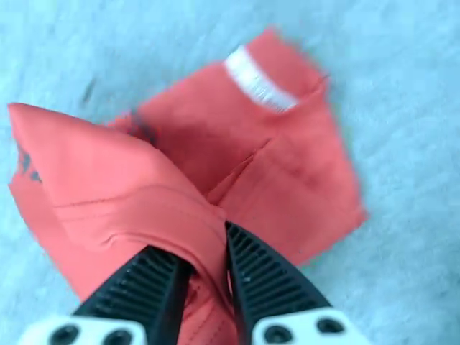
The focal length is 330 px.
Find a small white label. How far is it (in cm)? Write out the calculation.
Location: (255, 79)
Edge pixels: (230, 55), (283, 110)
Size in the image = sqrt((283 - 230)^2 + (110 - 55)^2) = 76 px
True size: about 5.0 cm
Distance from the camera = focal length * true size / size in the image = 330 * 5.0 / 76 = 21.7 cm
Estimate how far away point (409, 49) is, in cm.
21.9
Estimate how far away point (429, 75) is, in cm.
21.9
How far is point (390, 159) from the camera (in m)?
0.22
